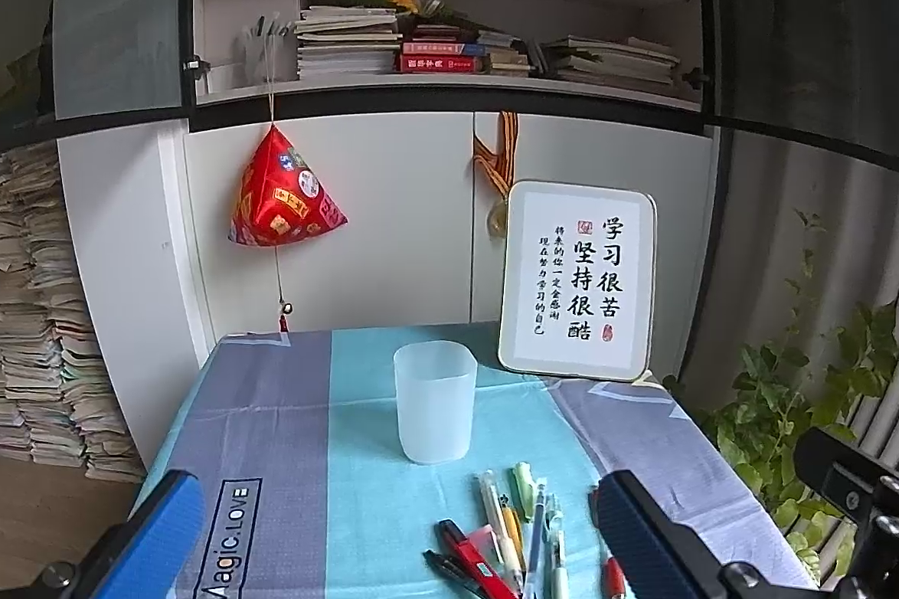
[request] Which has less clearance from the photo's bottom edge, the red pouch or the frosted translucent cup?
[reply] The frosted translucent cup
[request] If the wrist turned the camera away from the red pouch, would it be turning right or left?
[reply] Right
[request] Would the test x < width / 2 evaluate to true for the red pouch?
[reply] Yes
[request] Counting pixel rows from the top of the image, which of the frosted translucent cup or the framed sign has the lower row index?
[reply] The framed sign
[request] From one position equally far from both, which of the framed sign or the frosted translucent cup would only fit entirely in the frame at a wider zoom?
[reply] The framed sign
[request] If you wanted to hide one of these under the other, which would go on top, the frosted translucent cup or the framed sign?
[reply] The framed sign
